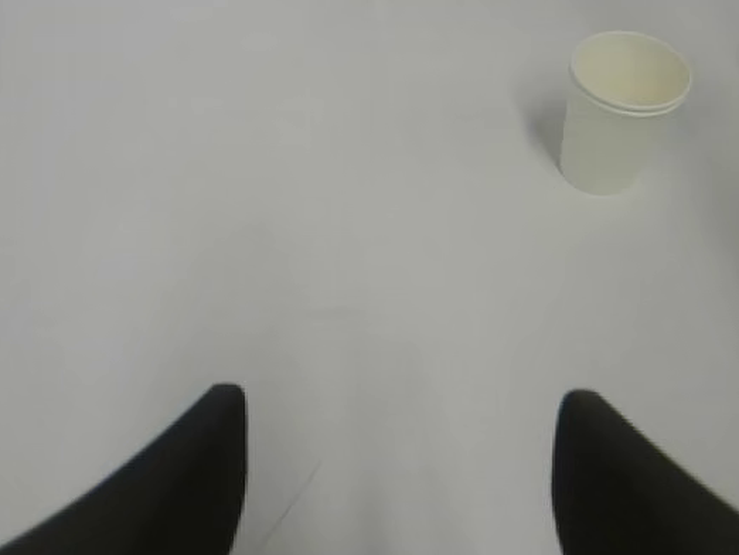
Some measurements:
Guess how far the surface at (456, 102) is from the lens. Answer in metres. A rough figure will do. 0.52
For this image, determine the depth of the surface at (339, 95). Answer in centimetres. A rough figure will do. 52
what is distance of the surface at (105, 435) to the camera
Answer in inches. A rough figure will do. 15
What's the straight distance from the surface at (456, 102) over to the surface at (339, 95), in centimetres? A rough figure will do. 9
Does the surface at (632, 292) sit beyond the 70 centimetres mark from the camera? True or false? False.
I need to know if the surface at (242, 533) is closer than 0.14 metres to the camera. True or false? False.
